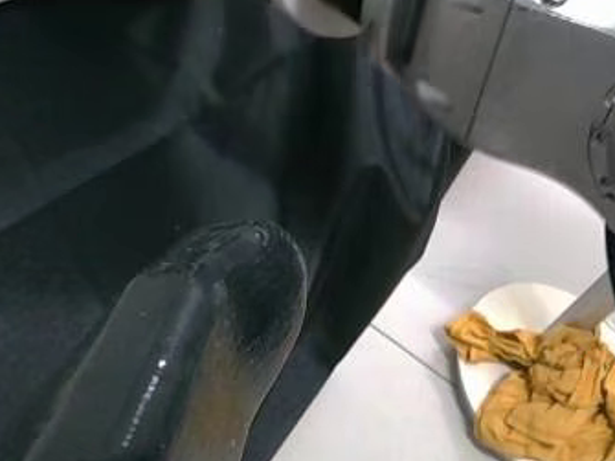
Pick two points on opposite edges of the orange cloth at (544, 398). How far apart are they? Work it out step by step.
True span ≈ 15.2 cm
Opposite edges: (535, 458), (555, 329)
Span in pixels = √((555 - 535)² + (458 - 329)²) = 131 px
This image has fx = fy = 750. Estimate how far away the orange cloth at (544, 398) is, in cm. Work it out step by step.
Distance from the camera = focal length × true span / span in pixels = 750 × 15.2 / 131 = 87.0 cm
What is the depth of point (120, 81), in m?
0.214
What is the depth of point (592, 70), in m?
0.145
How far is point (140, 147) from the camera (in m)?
0.204
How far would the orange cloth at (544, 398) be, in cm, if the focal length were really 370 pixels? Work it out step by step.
Distance from the camera = focal length × true span / span in pixels = 370 × 15.2 / 131 = 42.9 cm
